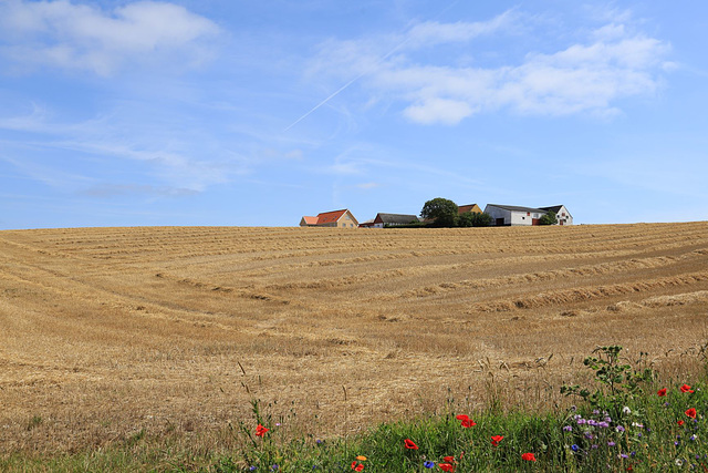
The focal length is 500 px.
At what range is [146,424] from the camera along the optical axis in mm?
6578

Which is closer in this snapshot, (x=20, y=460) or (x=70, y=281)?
(x=20, y=460)

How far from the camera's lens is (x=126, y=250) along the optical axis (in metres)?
38.7

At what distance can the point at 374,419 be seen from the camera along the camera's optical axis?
6.69m

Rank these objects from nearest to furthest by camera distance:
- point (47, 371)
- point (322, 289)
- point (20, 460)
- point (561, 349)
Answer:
point (20, 460) → point (47, 371) → point (561, 349) → point (322, 289)

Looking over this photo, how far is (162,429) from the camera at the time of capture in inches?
251

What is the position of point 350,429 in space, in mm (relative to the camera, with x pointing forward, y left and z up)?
(6332, 49, -2430)

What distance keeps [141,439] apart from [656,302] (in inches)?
720

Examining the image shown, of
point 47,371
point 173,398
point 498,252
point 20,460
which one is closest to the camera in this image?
point 20,460

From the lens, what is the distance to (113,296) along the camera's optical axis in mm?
21812

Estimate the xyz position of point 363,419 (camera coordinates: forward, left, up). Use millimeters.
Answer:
(6750, -127, -2457)

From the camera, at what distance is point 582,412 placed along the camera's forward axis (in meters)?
5.23

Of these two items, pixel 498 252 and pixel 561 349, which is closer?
pixel 561 349

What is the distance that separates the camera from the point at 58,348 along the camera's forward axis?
38.8 ft

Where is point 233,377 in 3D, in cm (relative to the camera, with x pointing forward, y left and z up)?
(946, 226, -265)

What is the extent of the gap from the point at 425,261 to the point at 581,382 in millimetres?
25342

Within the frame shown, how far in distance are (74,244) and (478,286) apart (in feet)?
110

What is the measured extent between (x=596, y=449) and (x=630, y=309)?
15.0 meters

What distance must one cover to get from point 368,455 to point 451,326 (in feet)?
37.8

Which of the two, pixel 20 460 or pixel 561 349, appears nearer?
pixel 20 460

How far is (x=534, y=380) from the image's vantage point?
8.37 meters

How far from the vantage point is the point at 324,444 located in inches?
189

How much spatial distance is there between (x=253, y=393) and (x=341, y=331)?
280 inches
